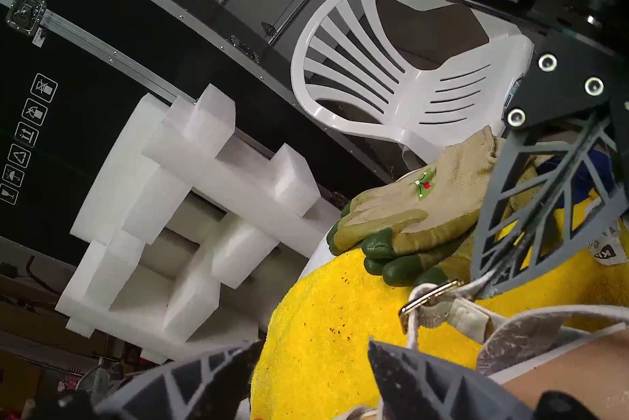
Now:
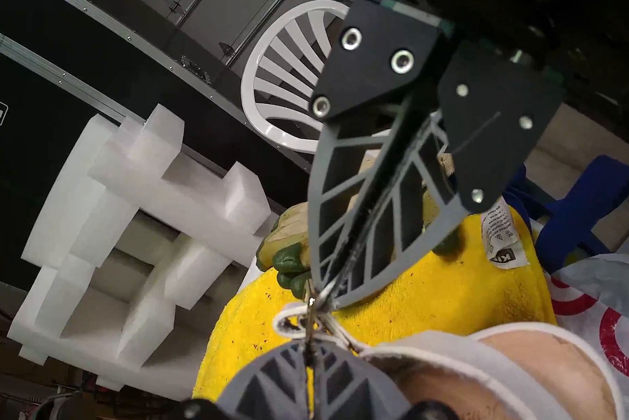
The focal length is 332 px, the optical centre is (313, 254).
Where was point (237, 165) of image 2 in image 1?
[285, 146]
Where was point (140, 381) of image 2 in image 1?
[183, 355]
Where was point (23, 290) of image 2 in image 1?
[71, 264]
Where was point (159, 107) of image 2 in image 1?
[211, 87]
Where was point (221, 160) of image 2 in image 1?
[268, 141]
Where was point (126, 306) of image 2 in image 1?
[171, 282]
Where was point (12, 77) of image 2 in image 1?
[62, 54]
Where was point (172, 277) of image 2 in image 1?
[220, 256]
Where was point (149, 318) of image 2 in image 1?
[195, 295]
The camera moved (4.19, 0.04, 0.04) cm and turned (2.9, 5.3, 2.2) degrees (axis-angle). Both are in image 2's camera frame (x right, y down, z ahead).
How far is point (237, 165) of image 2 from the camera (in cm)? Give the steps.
Same point in image 1: (285, 146)
Lens distortion: small
Without the rotation = (285, 146) rotated by (-2.9, -5.3, -2.2) degrees = (251, 165)
Shift in x = 251 - 237 = 14 px
Pixels from centre = 251 - 313 = -62 px
Depth = (focal length × move right - pixels from centre × move ahead) / shift = (332 × 4.19 - (-62) × 0.04) / 14 = (1391.08 - (-2.48)) / 14 = 1393.56 / 14 = 99.5 cm
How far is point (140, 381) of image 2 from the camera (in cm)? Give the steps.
Same point in image 1: (183, 355)
Lens distortion: too large to triangulate
Estimated depth ≈ 102.9 cm
